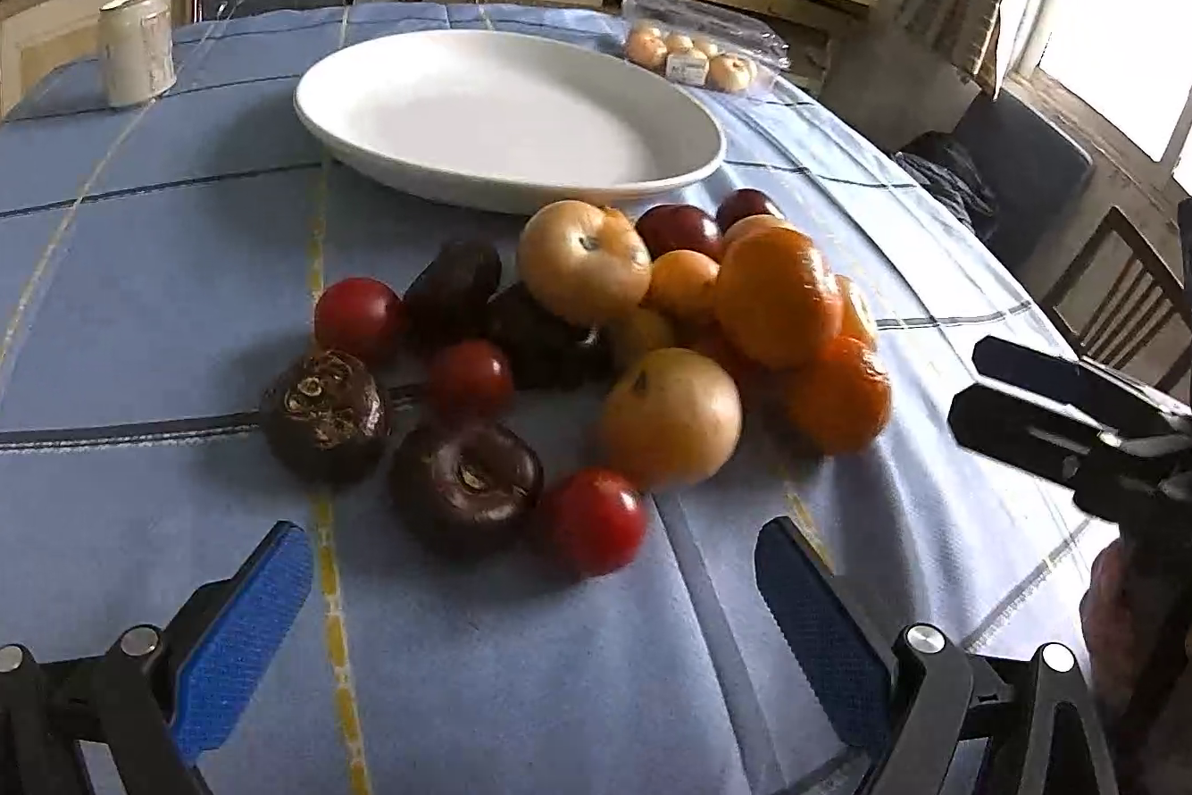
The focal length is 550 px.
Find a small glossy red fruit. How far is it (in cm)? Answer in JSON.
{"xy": [593, 521], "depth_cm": 13.7}
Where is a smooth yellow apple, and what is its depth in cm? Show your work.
Position in the image: (671, 418)
Edge pixels: (615, 382), (728, 459)
Size in pixels = sqrt((728 - 615)^2 + (459 - 382)^2) = 137 px
Physical size: about 4.1 cm
Depth = focal length * physical size / size in pixels = 550 * 4.1 / 137 = 16.5 cm
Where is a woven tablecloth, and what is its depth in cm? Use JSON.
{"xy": [88, 297], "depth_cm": 18.5}
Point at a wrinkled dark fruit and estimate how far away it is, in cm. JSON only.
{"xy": [325, 415], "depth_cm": 15.0}
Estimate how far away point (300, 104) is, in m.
0.244
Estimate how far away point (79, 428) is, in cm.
14.7
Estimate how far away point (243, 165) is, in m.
0.266
